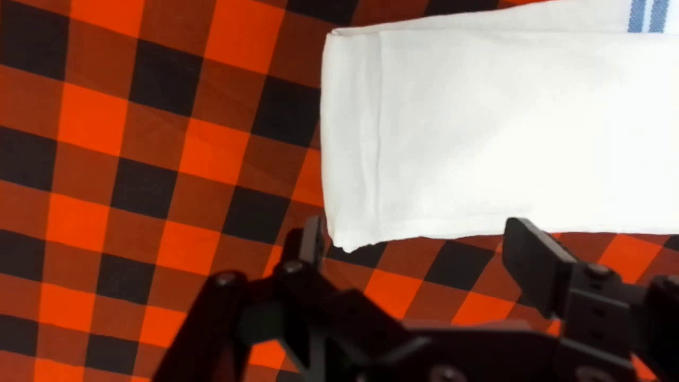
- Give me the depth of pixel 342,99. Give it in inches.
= 9.6
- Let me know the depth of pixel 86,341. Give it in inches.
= 13.1
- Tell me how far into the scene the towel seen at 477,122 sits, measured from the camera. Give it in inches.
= 10.2
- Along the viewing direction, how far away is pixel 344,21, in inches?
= 9.5
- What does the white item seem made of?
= Woven fabric
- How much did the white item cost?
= I can't tell its price from the photo.
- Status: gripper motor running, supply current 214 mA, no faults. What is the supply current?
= The supply current is 214 mA.
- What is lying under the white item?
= A checkered cloth
